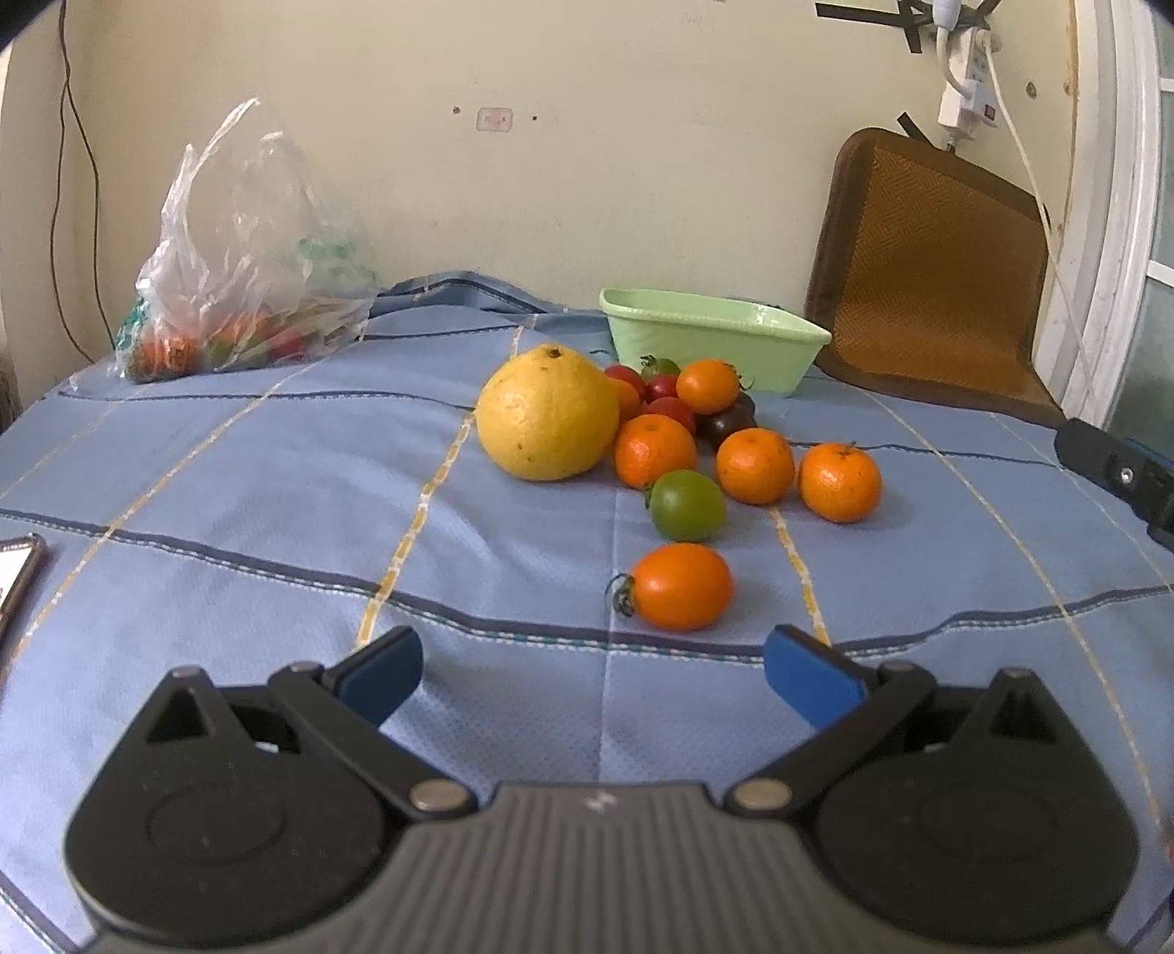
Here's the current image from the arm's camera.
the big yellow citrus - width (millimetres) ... 62
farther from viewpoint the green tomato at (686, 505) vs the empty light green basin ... empty light green basin
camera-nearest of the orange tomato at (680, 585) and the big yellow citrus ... orange tomato
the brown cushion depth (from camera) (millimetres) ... 505
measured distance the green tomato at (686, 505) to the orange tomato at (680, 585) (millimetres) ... 50
